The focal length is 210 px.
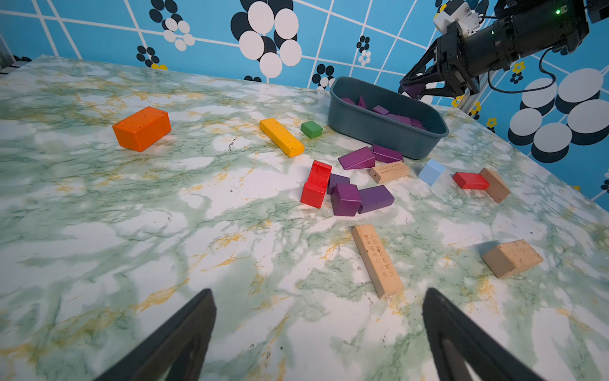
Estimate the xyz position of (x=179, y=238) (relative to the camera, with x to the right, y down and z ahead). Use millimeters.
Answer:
(-136, 56, 214)

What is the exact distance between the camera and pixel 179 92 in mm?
407

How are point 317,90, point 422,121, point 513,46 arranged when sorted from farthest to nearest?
point 317,90
point 422,121
point 513,46

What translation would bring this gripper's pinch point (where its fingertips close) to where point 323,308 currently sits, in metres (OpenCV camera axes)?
(0.008, 0.064, 0.105)

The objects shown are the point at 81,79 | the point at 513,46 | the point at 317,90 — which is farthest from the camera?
the point at 317,90

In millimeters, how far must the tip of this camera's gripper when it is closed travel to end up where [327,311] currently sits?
124

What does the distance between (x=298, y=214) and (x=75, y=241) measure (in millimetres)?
211

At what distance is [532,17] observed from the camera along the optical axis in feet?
0.839

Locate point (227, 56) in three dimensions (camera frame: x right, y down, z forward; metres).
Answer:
(-0.200, -0.261, 0.486)

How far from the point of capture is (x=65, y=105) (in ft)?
1.009

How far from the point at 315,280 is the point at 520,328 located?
0.227 meters

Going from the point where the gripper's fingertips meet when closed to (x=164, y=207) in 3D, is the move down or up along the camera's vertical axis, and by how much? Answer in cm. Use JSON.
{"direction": "up", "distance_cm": 2.1}

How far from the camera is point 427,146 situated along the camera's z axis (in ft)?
1.334

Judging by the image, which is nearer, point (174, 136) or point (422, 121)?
point (174, 136)

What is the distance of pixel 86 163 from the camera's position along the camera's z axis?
249 millimetres

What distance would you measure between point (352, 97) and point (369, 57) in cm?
16.3

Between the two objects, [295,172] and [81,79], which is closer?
[295,172]

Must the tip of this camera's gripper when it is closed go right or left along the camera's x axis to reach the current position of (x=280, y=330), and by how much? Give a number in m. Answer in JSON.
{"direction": "left", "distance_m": 0.029}

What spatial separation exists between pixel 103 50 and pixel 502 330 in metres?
0.744

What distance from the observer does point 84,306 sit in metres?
0.163

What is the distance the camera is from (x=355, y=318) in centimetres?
20.0

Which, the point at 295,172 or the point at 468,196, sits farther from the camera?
the point at 468,196

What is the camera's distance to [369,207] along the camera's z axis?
11.60 inches

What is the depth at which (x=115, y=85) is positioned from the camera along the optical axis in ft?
1.220

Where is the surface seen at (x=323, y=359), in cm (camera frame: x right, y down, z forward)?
(0.7, 13.8, 17.4)

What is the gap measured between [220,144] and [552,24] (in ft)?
1.458

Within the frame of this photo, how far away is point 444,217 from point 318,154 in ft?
0.728
